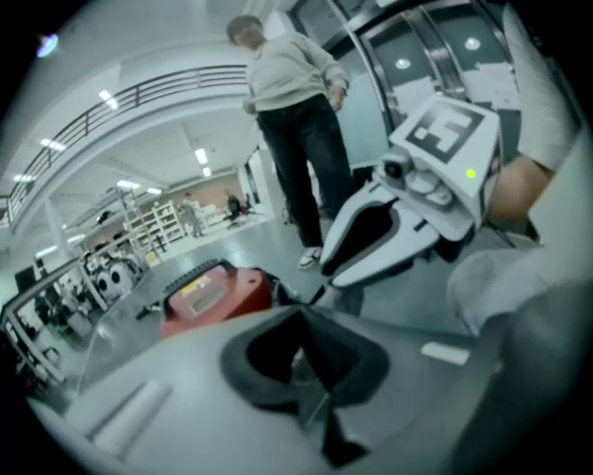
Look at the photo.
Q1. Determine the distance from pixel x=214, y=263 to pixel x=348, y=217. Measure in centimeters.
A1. Around 21.7 centimeters.

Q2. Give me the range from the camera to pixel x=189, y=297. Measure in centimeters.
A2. Around 19.3 centimeters.

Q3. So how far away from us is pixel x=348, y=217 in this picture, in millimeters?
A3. Around 145 millimeters.

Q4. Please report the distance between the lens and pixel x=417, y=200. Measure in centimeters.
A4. Around 9.1 centimeters.

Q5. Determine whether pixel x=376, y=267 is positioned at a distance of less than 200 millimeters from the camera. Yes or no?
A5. Yes.

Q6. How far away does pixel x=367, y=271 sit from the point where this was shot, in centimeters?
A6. Around 10.6 centimeters.

